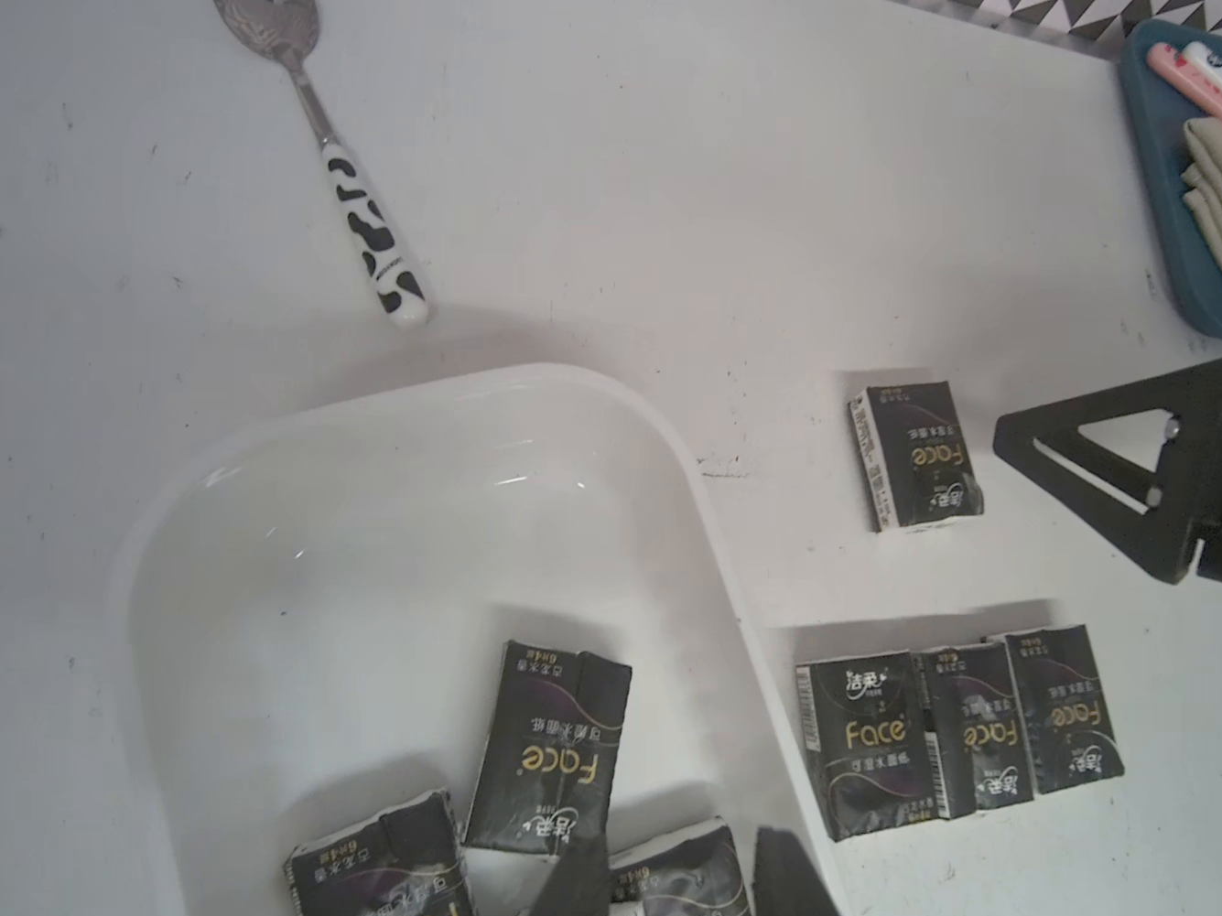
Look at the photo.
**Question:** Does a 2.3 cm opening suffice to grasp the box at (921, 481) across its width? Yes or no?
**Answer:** no

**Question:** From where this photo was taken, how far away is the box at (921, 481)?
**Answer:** The camera is separated from the box at (921, 481) by 28.9 cm.

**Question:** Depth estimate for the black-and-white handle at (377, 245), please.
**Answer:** The depth of the black-and-white handle at (377, 245) is 25.9 cm.

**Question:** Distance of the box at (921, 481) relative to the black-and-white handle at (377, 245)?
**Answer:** The black-and-white handle at (377, 245) and the box at (921, 481) sit about 26.2 cm from each other.

